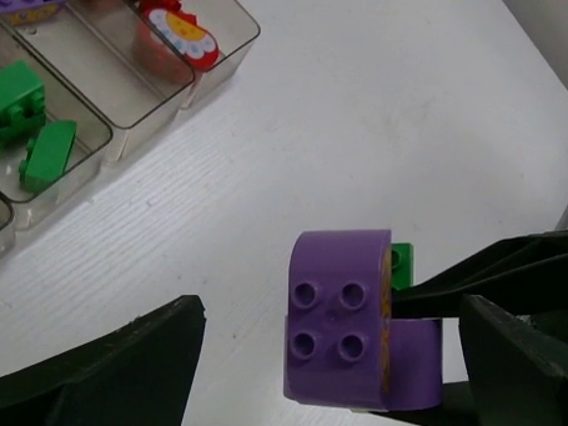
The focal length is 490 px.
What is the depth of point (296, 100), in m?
0.478
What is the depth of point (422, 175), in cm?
54.4
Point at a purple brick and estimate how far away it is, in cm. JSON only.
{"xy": [341, 332], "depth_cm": 14.8}
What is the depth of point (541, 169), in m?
0.666
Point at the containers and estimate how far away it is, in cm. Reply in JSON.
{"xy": [221, 70], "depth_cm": 39.5}
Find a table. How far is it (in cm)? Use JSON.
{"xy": [356, 119], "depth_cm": 51.3}
